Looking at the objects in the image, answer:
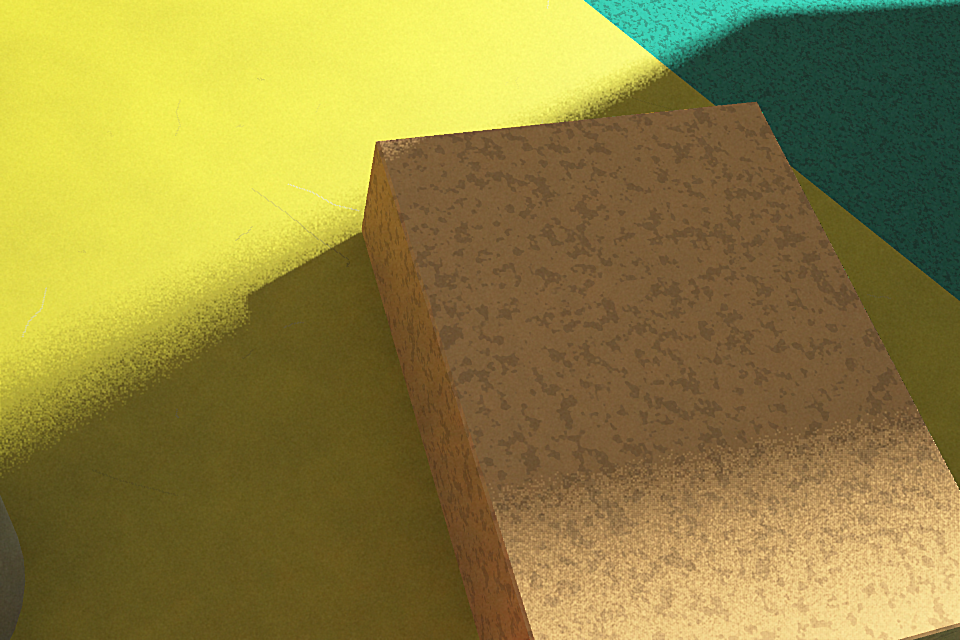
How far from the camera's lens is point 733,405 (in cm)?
30.8

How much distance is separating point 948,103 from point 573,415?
25.5 cm

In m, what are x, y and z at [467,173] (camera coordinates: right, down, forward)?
(-0.004, -0.043, 0.334)

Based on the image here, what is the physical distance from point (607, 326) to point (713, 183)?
0.219ft

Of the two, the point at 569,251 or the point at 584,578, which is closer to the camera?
the point at 584,578

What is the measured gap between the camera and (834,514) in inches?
11.65

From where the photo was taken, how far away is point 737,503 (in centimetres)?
29.2

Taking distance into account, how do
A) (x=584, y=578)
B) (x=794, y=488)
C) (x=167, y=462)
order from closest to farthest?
(x=584, y=578) < (x=794, y=488) < (x=167, y=462)

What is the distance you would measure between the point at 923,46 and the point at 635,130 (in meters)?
0.19

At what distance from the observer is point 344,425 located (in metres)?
0.33

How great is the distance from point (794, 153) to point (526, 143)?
13.3 centimetres

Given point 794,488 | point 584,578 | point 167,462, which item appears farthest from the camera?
point 167,462

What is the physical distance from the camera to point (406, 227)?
0.32 metres

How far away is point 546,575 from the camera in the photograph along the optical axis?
0.895ft

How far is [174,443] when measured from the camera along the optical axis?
32.2cm

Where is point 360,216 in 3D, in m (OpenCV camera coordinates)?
(-0.039, -0.034, 0.375)

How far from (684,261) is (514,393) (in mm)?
70

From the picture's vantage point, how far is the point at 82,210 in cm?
35.7

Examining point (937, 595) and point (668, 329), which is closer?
point (937, 595)

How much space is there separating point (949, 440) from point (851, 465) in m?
0.09

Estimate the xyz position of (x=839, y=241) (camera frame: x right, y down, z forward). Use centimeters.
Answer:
(12.8, -2.8, 40.8)

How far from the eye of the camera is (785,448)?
304mm

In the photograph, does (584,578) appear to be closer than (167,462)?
Yes
